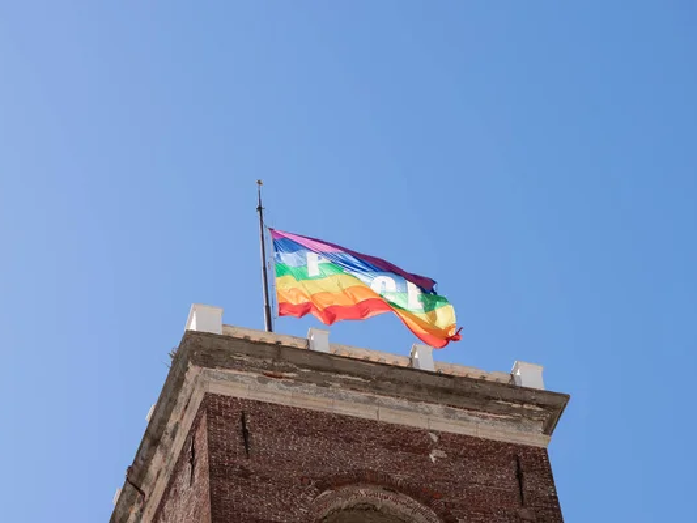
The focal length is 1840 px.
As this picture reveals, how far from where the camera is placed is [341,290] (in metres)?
39.5

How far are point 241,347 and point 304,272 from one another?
3.94m

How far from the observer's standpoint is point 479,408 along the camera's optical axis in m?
37.6

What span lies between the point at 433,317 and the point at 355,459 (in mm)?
5143

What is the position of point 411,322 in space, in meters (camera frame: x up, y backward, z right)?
(-1.30, -39.39, 1.34)

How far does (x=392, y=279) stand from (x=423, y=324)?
1.39m

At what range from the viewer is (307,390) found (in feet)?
119

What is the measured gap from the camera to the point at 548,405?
3822 centimetres

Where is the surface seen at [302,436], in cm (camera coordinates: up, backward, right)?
(-337, -3553, -88)

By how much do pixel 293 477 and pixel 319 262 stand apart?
6611 mm

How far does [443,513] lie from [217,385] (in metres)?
5.01

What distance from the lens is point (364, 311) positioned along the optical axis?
39.3 meters

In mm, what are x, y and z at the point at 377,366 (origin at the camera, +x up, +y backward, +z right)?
(-2115, -36975, 578)

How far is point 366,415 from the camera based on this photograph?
3650 centimetres

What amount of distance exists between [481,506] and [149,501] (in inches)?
268

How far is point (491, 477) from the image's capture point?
3656 centimetres

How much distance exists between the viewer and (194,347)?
1410 inches

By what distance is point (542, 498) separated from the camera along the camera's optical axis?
36626mm
